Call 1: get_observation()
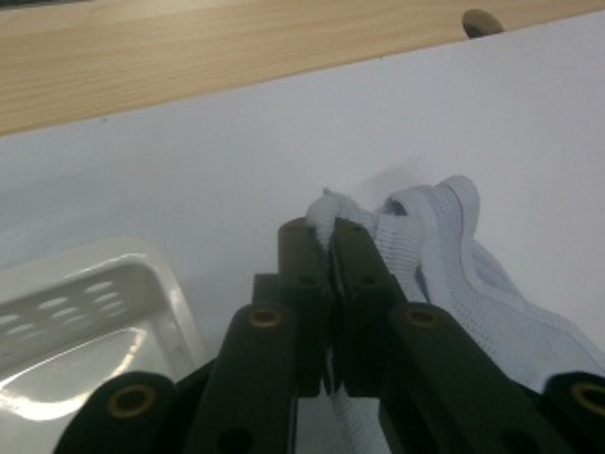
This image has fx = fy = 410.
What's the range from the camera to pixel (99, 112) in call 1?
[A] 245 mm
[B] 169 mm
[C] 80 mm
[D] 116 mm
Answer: A
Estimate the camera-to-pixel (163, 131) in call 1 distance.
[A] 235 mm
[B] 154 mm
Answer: A
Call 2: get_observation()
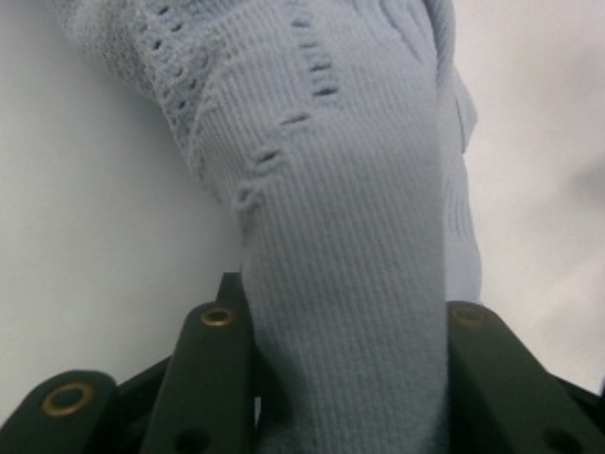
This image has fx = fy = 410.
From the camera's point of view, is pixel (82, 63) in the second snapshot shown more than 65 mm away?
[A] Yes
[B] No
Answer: A
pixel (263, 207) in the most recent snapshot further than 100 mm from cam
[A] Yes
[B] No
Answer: B
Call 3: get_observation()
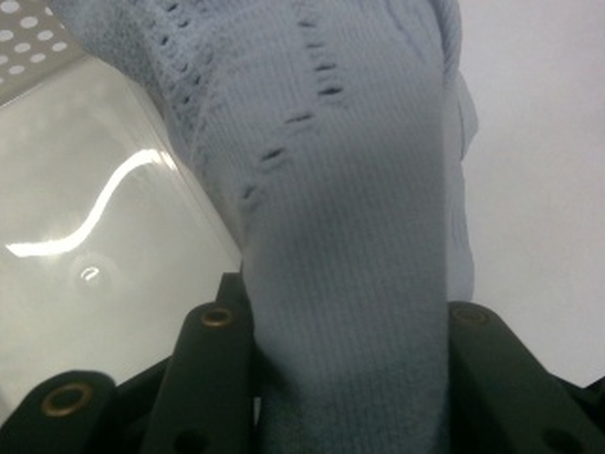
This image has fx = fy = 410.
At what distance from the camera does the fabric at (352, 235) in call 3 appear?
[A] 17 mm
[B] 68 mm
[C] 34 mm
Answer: B
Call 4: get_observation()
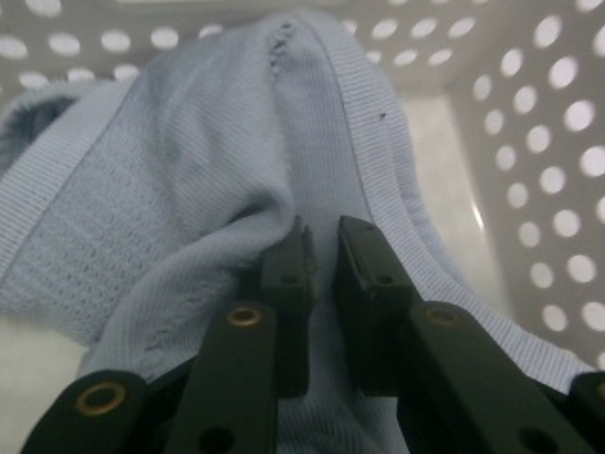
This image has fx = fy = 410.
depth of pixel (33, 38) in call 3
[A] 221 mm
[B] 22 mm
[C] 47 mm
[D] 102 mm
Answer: A
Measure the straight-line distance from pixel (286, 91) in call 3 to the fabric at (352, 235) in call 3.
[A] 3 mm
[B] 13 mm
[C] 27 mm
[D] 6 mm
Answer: C
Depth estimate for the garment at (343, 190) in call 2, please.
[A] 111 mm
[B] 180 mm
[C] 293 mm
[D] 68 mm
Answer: D
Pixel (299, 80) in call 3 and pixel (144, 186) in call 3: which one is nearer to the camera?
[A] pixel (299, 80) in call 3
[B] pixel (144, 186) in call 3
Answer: A
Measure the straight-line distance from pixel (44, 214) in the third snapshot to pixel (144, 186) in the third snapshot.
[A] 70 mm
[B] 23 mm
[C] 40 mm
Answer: A
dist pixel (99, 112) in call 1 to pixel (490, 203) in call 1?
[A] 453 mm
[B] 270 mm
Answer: B
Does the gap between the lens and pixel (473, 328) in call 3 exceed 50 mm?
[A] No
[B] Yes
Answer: B
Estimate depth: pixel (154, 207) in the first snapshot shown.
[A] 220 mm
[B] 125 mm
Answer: A
